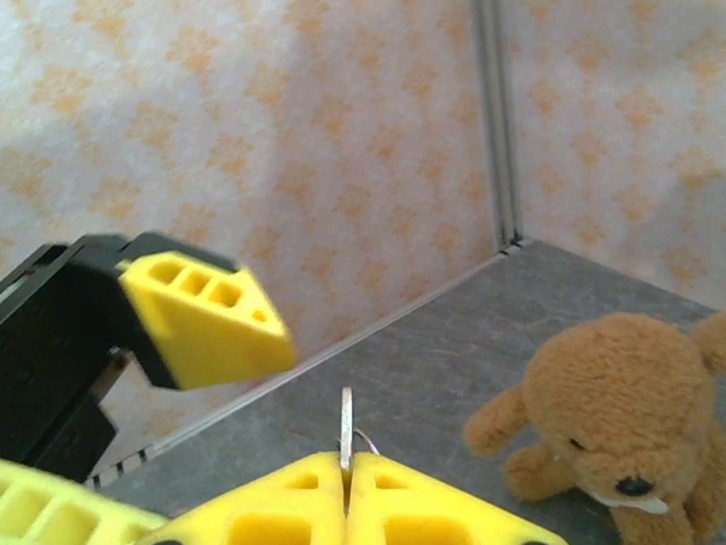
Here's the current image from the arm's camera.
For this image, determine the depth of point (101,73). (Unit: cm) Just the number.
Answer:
56
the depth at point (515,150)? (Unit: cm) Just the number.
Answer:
85
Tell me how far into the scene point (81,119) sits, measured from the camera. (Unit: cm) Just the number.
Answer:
56
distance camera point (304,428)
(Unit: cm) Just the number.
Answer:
64
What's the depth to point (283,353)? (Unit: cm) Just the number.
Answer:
18
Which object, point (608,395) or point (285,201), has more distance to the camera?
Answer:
point (285,201)
